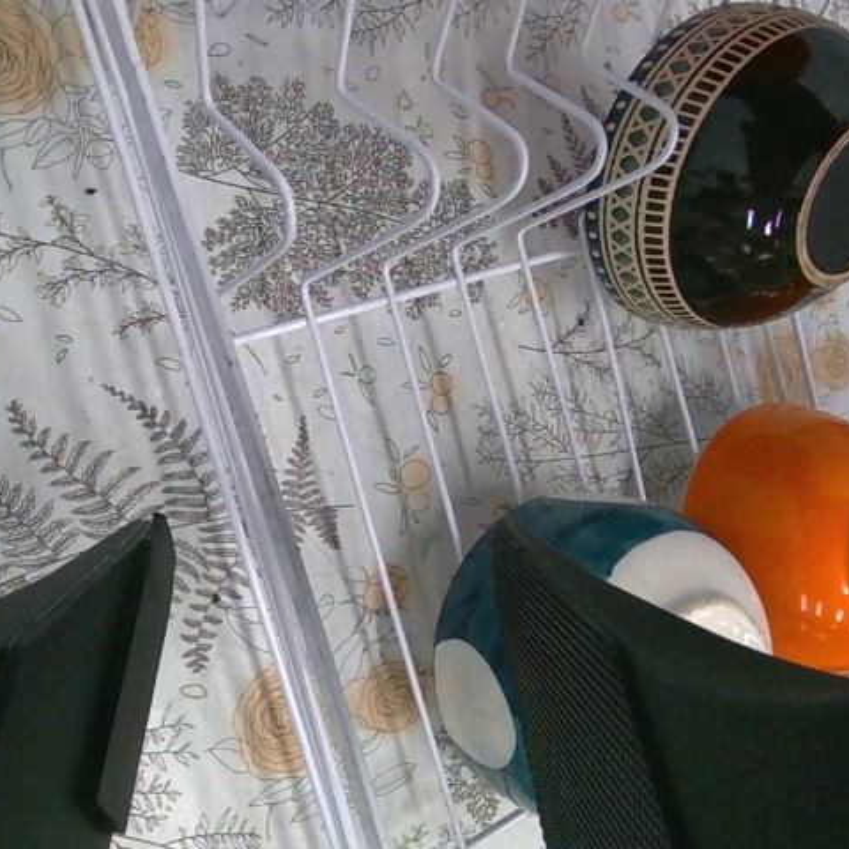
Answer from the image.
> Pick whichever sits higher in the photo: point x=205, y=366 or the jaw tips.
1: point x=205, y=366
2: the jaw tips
1
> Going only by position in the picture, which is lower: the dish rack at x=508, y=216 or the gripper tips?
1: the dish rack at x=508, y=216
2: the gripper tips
2
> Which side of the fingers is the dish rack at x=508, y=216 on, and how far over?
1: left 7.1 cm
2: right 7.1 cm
2
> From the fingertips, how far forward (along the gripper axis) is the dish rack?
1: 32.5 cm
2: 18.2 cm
2
